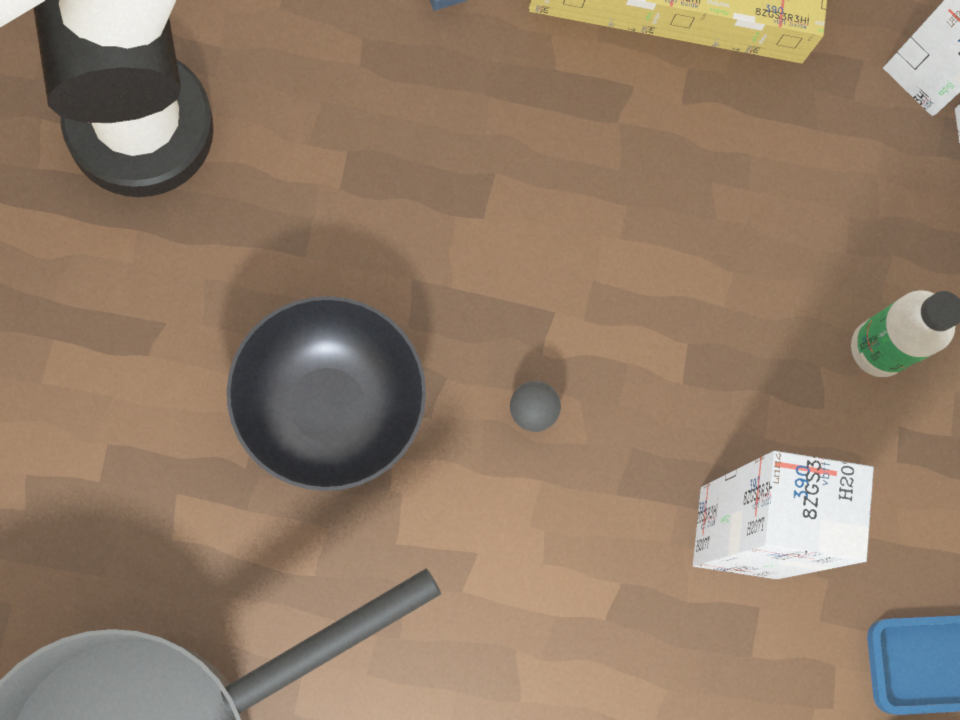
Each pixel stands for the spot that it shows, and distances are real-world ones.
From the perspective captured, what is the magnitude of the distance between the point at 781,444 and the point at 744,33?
36.8 centimetres

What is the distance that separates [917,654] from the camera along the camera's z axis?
1.148 meters

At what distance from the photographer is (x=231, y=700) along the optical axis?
0.978m

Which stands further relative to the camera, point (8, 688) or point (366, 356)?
point (366, 356)

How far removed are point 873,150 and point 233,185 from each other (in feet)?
1.897

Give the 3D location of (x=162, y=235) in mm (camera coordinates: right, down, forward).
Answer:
(-271, -106, 1165)

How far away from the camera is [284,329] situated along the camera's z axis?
1.125 metres

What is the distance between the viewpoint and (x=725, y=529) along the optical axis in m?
1.063

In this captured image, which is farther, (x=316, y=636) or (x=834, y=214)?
(x=834, y=214)

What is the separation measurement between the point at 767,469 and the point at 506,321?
0.967 ft

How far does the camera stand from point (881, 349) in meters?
1.149

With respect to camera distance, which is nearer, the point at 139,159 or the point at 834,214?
the point at 139,159

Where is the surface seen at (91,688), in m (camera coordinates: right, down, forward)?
(-0.306, 0.259, 1.076)

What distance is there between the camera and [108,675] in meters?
1.079

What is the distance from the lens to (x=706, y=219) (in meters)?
1.218

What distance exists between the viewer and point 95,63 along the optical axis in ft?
3.101

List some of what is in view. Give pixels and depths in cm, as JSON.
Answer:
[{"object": "bowl", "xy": [326, 393], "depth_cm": 114.6}, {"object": "box", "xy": [785, 517], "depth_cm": 95.7}]

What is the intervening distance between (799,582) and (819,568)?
12.2 centimetres
